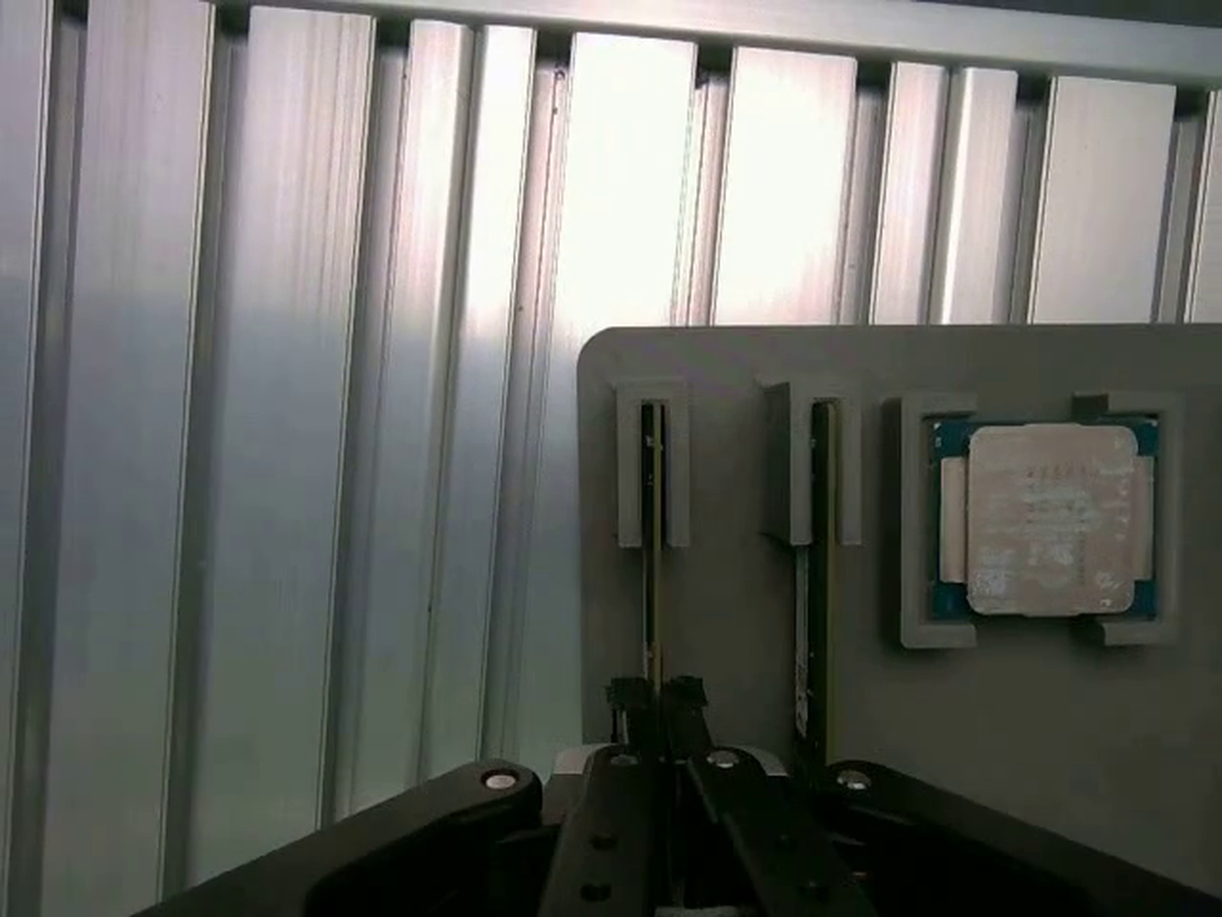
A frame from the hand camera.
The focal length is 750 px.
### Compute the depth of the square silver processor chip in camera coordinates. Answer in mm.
167 mm

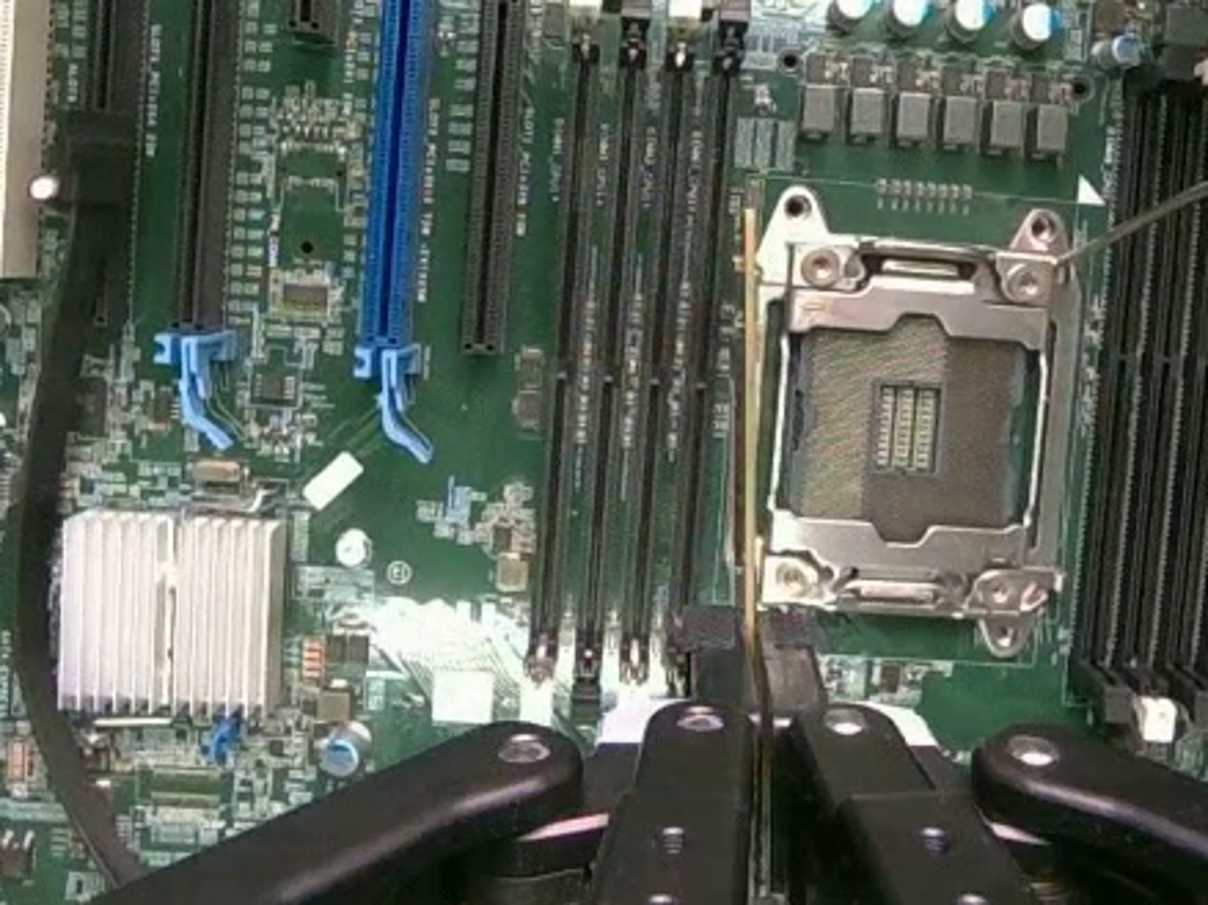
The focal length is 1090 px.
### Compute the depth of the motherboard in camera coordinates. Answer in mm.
238 mm

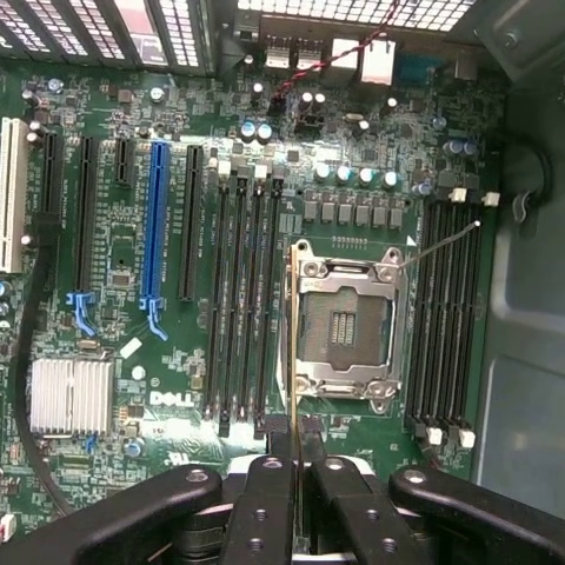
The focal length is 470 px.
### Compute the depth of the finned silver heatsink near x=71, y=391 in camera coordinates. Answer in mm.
270 mm

